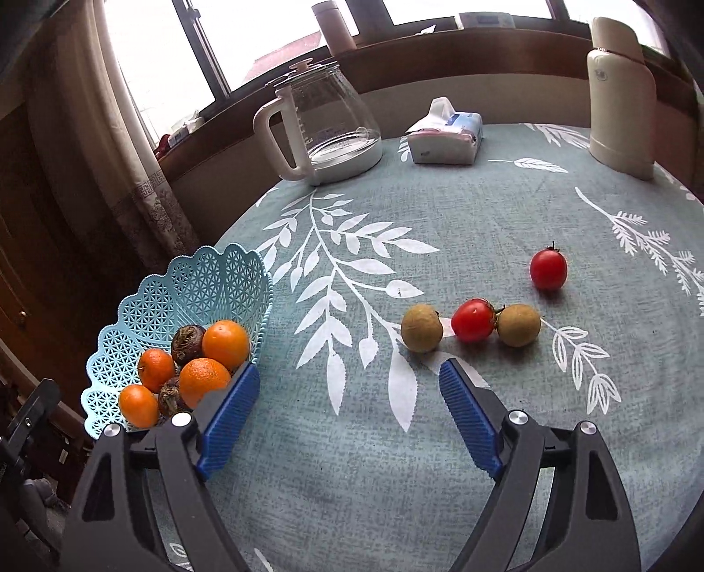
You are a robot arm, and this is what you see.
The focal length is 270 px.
**Question:** If the image were rotated a full 360 degrees, which side would the tomato seen at (548, 265) be on, right or left? Return JSON.
**Answer:** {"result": "right"}

**Question:** Loading items starting from the right side of the image, is the brown-yellow fruit seen at (421, 328) loaded before or after the tomato seen at (548, 265)? Return JSON.
**Answer:** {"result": "after"}

**Question:** Would shifting the brown-yellow fruit seen at (421, 328) a little to the left in the picture bring it closer to the dark fruit seen at (187, 344) there? Return JSON.
**Answer:** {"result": "yes"}

**Question:** Panning which way, right or left, would bring the light blue lattice basket seen at (209, 287) through the centre of the view before it exits? Return JSON.
**Answer:** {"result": "left"}

